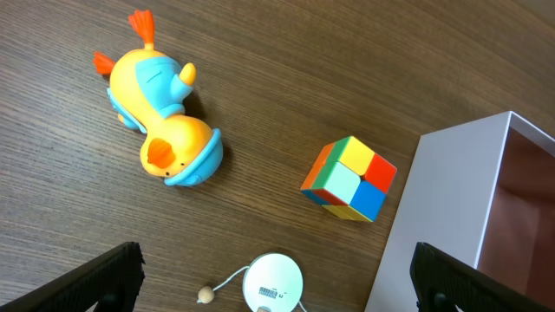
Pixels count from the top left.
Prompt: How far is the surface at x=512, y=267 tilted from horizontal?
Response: approx. 1 deg

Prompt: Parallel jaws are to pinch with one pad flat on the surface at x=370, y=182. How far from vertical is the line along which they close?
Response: approx. 2 deg

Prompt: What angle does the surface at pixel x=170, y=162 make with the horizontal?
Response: approx. 35 deg

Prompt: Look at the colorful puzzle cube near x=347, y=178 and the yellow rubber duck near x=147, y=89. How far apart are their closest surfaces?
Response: approx. 7.4 cm

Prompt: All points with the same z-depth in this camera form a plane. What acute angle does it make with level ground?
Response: approx. 19 deg

